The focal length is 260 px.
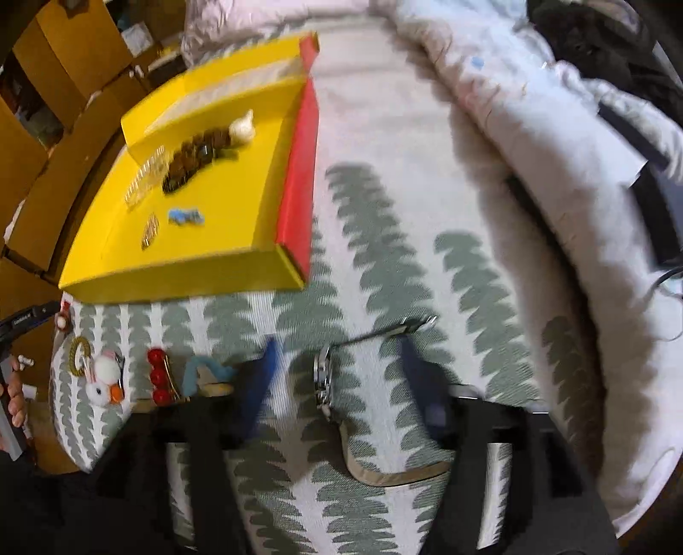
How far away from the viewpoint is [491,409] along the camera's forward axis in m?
0.064

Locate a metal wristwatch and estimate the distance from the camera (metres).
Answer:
(324, 379), 0.146 metres

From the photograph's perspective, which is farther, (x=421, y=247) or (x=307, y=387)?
(x=421, y=247)

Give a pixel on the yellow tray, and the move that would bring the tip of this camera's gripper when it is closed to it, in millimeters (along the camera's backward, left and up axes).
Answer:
[179,283], offset (-48, 122, 29)

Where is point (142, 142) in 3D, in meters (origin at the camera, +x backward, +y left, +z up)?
(-0.295, 0.308, 0.208)

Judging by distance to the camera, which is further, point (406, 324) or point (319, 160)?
point (319, 160)

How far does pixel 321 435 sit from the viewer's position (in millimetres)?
153

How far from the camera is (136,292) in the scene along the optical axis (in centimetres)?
19.2

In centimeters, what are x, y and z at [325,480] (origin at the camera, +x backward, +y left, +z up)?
(-13.9, 0.8, -13.9)

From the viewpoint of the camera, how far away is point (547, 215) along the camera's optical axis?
167mm

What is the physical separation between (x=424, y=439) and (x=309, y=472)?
0.081 m

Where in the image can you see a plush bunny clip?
(102, 384)

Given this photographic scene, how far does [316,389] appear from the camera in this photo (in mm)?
141

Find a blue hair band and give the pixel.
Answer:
(200, 371)

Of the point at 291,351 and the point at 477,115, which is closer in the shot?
the point at 291,351

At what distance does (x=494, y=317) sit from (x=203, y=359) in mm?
206

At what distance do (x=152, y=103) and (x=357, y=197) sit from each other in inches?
18.12

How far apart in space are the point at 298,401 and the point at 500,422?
5.37 inches

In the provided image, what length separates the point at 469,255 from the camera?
0.189 metres

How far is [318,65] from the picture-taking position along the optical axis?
33.3 cm

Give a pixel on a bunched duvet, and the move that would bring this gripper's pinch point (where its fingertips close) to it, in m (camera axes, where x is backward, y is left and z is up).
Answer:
(533,127), offset (-0.028, -0.171, 0.165)

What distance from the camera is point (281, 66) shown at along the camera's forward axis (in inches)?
13.29

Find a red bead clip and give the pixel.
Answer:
(157,377)
